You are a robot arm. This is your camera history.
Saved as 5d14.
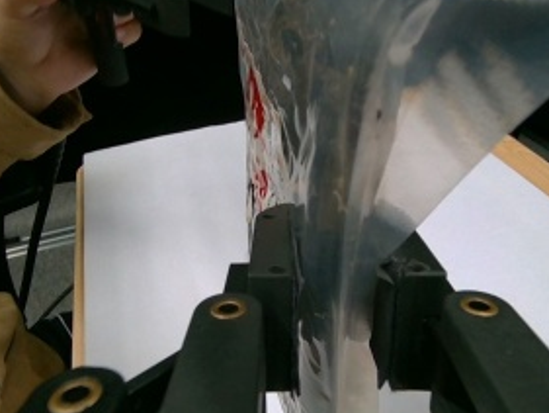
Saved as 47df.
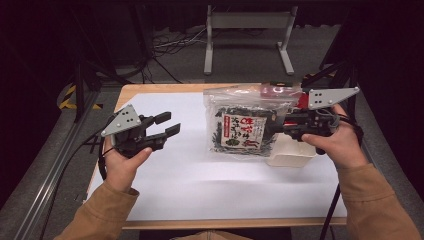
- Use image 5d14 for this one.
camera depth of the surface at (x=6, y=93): 35.5 cm
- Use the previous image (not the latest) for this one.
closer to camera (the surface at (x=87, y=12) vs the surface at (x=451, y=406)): the surface at (x=451, y=406)
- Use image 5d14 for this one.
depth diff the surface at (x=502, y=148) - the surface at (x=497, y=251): 14.9 cm
